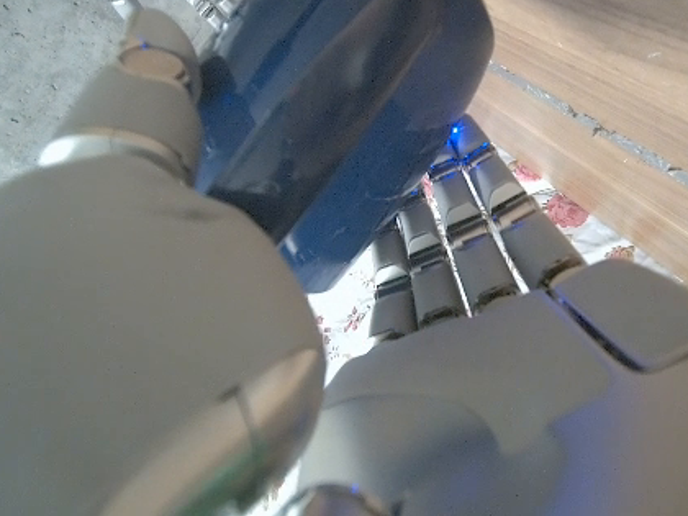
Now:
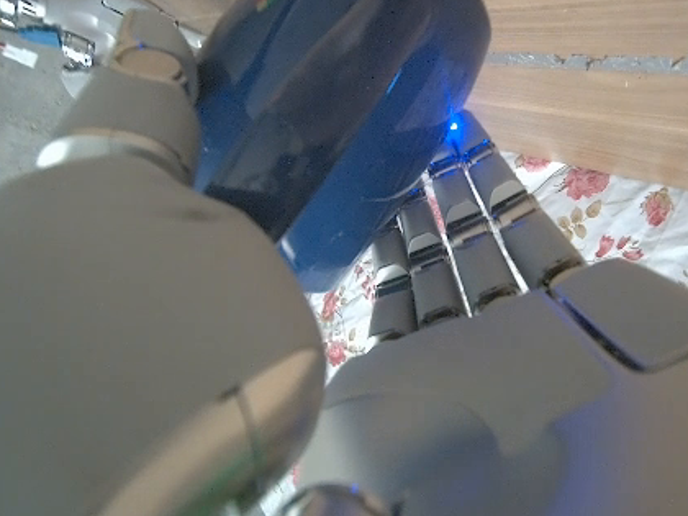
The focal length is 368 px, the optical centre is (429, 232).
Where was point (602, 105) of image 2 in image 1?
[598, 163]
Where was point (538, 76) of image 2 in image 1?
[548, 112]
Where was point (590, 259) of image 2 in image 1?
hidden
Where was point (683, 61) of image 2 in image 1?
[679, 171]
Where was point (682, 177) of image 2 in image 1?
[649, 246]
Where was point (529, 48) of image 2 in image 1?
[547, 88]
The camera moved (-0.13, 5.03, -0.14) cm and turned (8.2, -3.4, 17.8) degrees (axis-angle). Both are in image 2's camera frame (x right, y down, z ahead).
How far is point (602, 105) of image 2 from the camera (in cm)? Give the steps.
In image 1: (598, 163)
Lens distortion: small, but non-square pixels can throw off triangulation
Depth ≈ 34.7 cm
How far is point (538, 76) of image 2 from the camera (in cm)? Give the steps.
In image 1: (548, 112)
Lens distortion: small, but non-square pixels can throw off triangulation
Depth ≈ 34.2 cm
